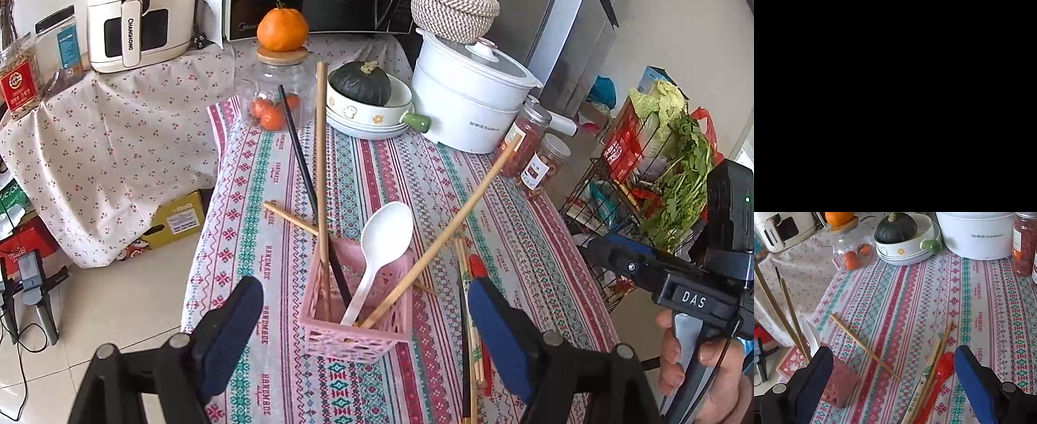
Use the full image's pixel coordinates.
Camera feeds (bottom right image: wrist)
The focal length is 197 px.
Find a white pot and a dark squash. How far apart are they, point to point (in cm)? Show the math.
White pot: at (975, 226), depth ~ 33.9 cm
Dark squash: at (896, 229), depth ~ 43.6 cm
Gap across the image ~ 15.4 cm
Depth gap = 43.6 - 33.9 = 9.7 cm
Straight-line distance = sqrt(gap across the image**2 + depth gap**2) = sqrt(15.4**2 + 9.7**2) = 18.2 cm
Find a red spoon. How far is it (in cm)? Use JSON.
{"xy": [929, 404], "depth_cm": 24.6}
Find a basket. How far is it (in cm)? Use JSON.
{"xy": [842, 381], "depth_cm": 27.7}
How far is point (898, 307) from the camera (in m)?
0.397
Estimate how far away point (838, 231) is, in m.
0.476
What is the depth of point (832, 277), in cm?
75.7
